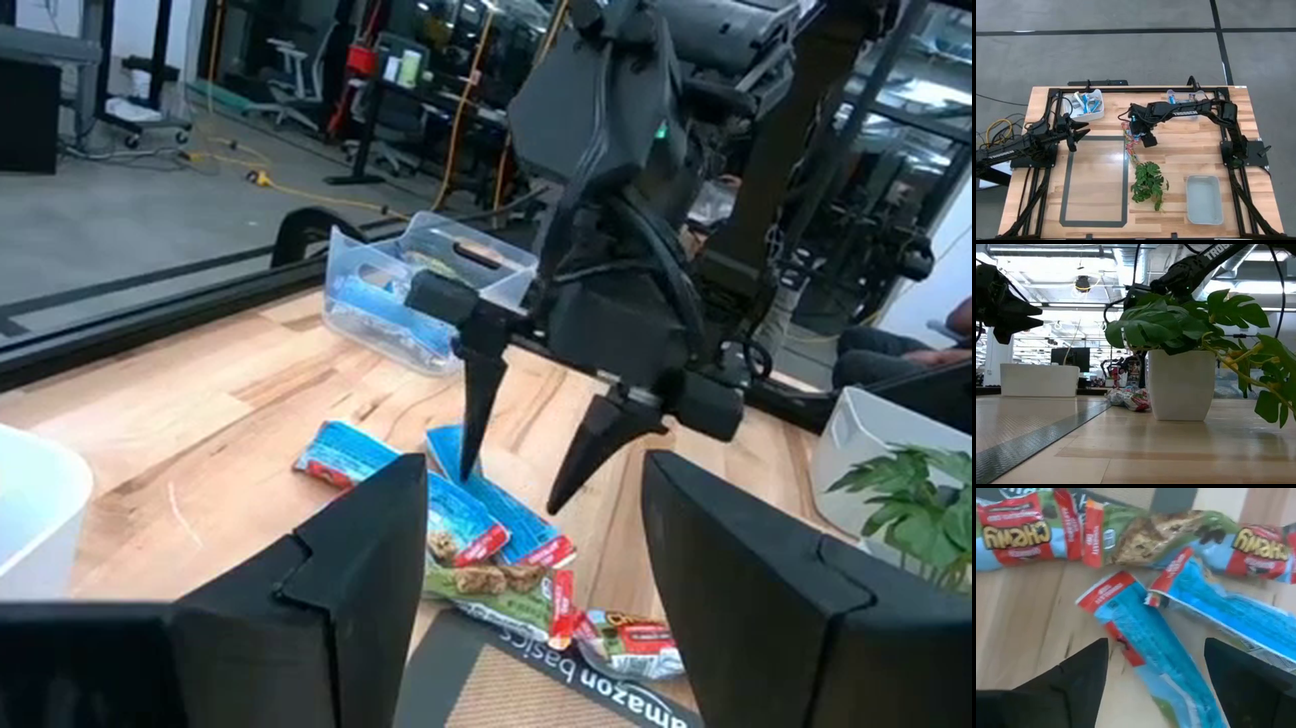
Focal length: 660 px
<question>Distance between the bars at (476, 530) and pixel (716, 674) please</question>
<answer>267 millimetres</answer>
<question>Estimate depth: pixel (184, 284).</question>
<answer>2583 millimetres</answer>
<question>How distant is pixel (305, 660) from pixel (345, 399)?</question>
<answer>419 millimetres</answer>
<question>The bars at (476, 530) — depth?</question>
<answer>341 millimetres</answer>
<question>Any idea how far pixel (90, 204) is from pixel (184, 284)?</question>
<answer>858 millimetres</answer>
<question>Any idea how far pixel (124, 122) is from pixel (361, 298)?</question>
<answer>3981 millimetres</answer>
